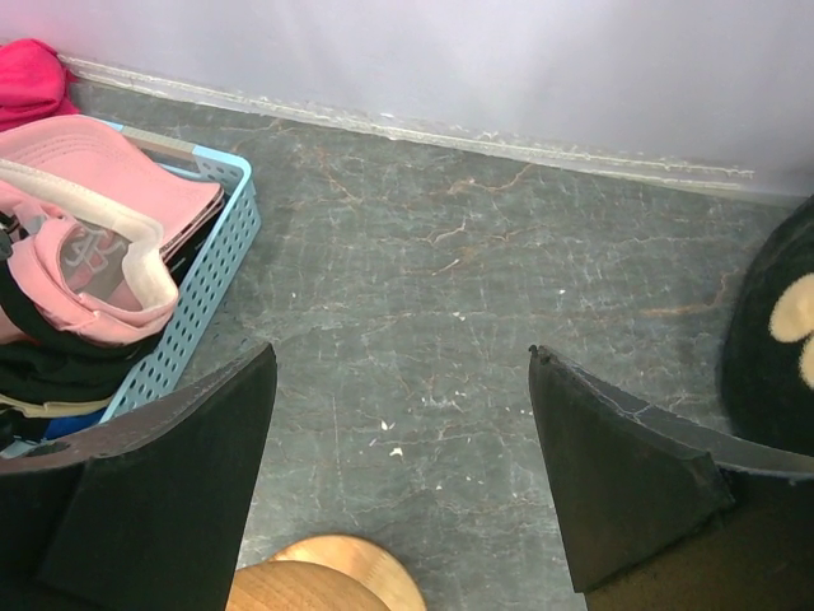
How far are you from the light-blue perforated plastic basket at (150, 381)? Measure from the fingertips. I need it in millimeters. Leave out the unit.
328

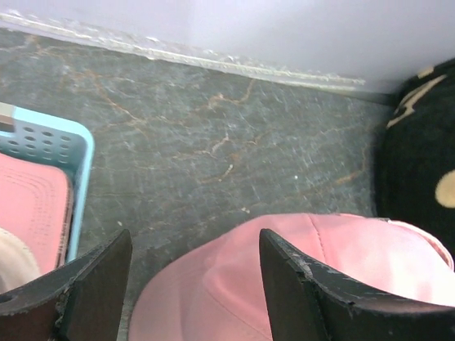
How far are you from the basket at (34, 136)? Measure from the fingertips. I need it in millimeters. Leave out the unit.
205

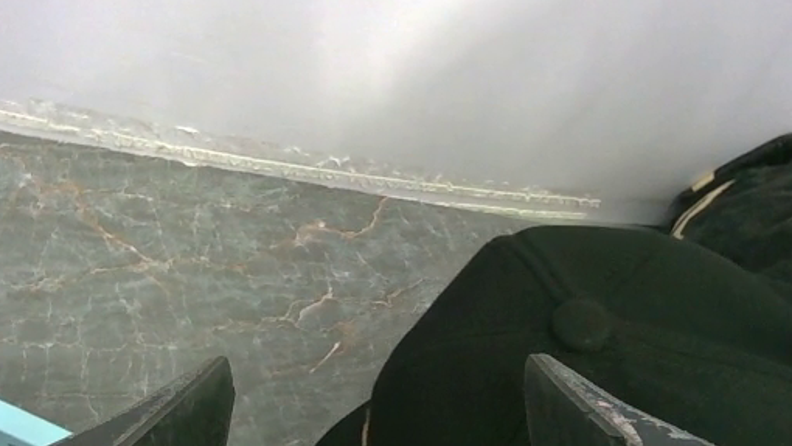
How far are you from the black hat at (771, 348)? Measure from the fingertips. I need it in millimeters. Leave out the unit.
121

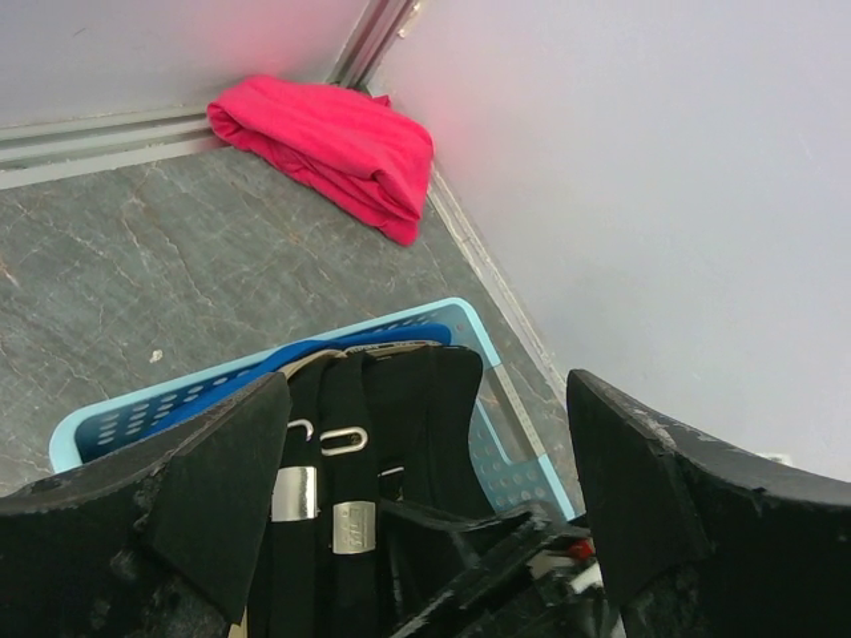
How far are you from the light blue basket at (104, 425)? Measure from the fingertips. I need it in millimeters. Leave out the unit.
217

